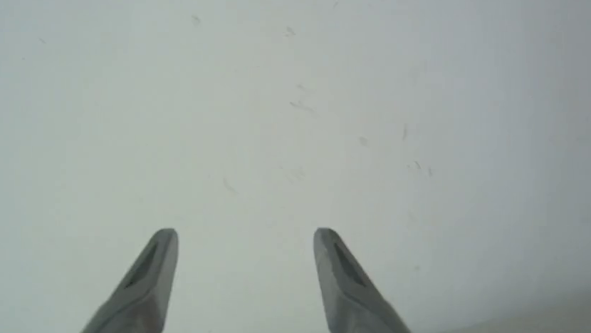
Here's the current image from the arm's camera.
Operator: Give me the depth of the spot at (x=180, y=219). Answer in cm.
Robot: approx. 46.4 cm
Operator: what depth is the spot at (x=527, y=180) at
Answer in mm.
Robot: approx. 542 mm
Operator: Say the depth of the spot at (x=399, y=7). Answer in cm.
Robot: approx. 47.1 cm
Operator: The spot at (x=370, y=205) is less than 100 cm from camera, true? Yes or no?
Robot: yes
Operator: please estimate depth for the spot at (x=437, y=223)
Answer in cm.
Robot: approx. 52.8 cm
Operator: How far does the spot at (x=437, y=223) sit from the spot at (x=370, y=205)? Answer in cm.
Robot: approx. 10.8 cm
